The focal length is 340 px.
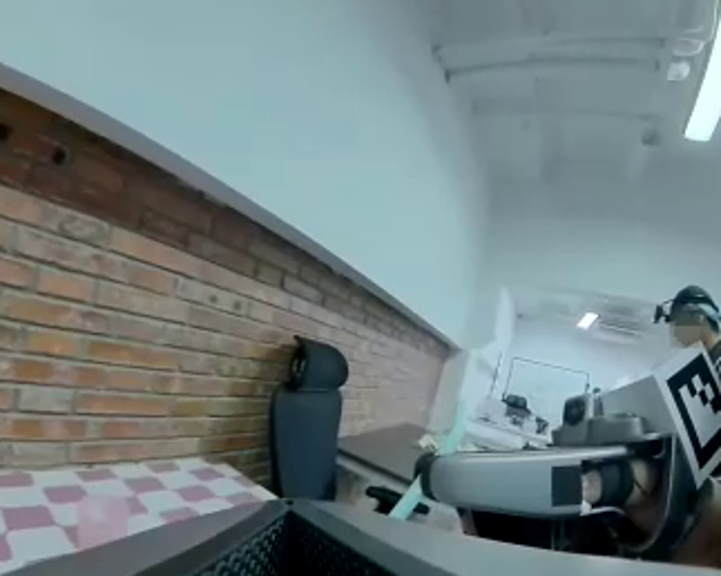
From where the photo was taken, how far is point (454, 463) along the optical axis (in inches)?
6.04

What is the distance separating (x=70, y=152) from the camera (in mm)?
475

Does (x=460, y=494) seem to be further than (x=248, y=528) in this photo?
Yes

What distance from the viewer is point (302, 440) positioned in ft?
3.06

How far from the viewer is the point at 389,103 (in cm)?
126.6

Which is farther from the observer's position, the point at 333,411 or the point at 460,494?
the point at 333,411

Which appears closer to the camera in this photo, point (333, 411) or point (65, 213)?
point (65, 213)

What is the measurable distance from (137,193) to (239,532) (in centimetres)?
74.0

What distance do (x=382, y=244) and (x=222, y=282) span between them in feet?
2.19

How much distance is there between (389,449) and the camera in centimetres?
150.1

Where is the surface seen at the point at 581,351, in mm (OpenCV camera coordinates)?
(3312, 851, 4717)

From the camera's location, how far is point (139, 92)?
46.9cm

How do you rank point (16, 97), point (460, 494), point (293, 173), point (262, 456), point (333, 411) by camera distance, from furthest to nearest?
point (333, 411), point (262, 456), point (293, 173), point (16, 97), point (460, 494)

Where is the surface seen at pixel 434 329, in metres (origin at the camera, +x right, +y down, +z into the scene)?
(0.459, 0.250, 2.104)

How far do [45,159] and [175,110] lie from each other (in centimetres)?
25.9

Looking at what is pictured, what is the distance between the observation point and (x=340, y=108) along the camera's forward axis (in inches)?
39.02

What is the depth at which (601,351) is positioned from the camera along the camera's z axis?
4.59 m

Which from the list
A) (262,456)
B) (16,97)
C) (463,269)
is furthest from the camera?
(463,269)

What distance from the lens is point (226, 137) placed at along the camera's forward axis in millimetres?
645

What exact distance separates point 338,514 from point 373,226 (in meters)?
1.18

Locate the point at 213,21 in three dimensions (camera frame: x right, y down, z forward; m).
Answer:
(-0.274, -0.572, 0.576)

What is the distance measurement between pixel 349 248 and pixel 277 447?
25.37 inches

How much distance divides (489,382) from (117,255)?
495.4 centimetres
